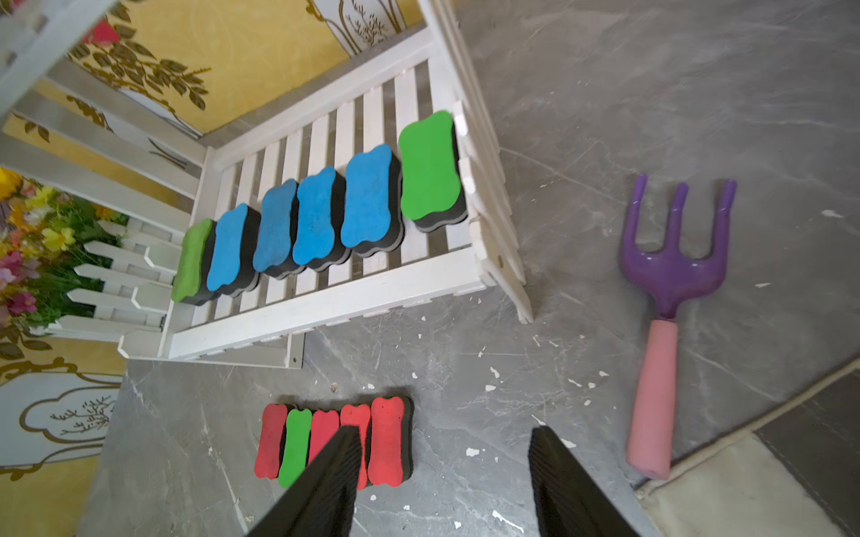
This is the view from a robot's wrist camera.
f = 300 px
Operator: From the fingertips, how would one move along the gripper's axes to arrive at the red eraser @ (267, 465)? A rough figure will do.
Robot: Left: 191 mm; down: 239 mm; forward: 144 mm
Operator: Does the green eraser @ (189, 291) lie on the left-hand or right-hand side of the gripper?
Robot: Left
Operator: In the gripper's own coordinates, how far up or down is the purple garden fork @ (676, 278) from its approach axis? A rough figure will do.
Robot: Down: 26 mm
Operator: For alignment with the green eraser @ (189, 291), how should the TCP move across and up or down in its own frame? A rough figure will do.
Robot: Left: 211 mm; down: 40 mm
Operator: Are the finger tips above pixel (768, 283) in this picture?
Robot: No
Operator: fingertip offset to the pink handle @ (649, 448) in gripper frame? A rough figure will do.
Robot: Right: 143 mm; down: 107 mm; forward: 73 mm
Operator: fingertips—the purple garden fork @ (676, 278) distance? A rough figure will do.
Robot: Approx. 244 mm
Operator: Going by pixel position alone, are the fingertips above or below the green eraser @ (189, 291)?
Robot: Below
